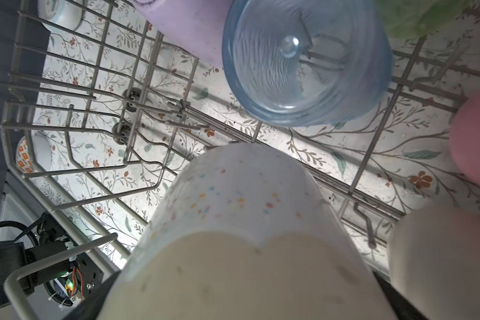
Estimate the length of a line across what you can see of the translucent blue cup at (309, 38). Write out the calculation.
Real span ≈ 6.6 cm
Edges: (224, 67), (379, 15)
Span in the image = sqrt((379 - 224)^2 + (67 - 15)^2) = 163 px
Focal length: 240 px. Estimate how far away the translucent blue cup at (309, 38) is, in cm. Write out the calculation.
Depth = focal length * real span / span in the image = 240 * 6.6 / 163 = 9.7 cm
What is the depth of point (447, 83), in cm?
21.5
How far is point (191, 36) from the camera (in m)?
0.206
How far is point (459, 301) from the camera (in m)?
0.105
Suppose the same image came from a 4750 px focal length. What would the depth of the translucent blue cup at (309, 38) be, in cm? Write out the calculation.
Depth = focal length * real span / span in the image = 4750 * 6.6 / 163 = 192.3 cm
